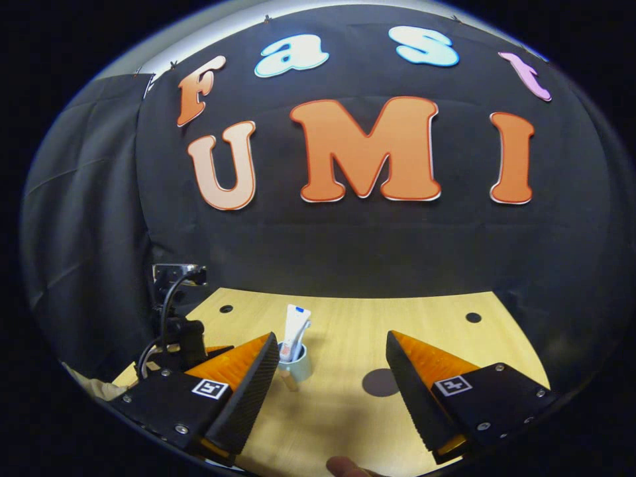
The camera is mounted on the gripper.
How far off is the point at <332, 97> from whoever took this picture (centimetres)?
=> That's 42.8 centimetres.
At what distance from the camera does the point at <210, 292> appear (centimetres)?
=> The camera is 78.9 centimetres from the point at <210, 292>.
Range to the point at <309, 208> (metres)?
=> Roughly 0.580 metres from the viewpoint.
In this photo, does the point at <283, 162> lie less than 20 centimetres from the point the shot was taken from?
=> no
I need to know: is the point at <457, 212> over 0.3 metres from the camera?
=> yes
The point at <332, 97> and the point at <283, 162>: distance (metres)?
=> 0.244 metres or so.
